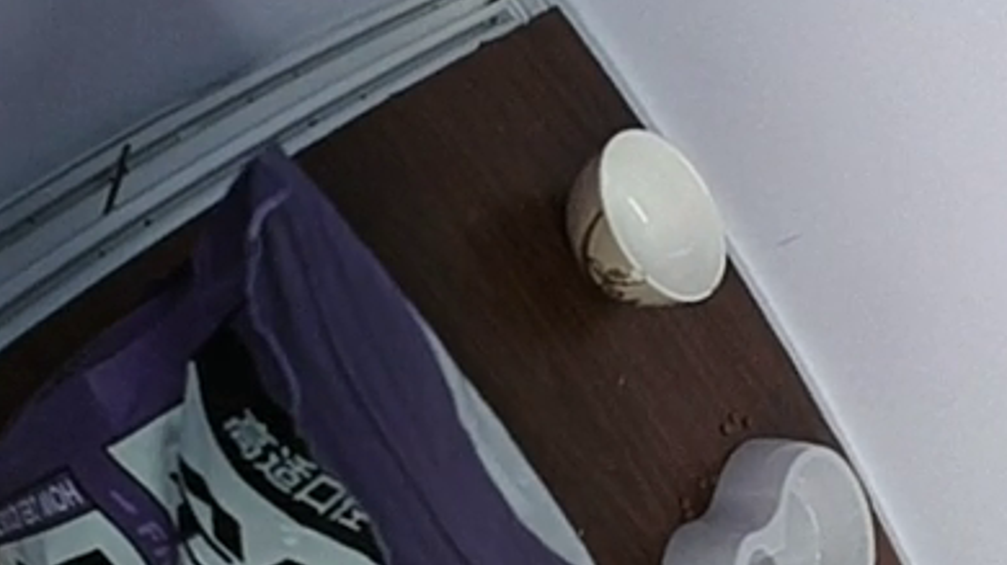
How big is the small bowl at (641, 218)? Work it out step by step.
True size ≈ 11.0 cm
Edge pixels: (603, 151), (685, 302)
Size in pixels = sqrt((685 - 603)^2 + (302 - 151)^2) = 172 px
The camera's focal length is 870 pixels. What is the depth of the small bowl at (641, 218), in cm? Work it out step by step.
Depth = focal length * true size / size in pixels = 870 * 11.0 / 172 = 55.6 cm
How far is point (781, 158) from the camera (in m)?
0.63
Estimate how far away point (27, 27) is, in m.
0.26
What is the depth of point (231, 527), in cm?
16.1
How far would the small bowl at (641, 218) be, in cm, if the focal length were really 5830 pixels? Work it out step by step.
Depth = focal length * true size / size in pixels = 5830 * 11.0 / 172 = 372.8 cm
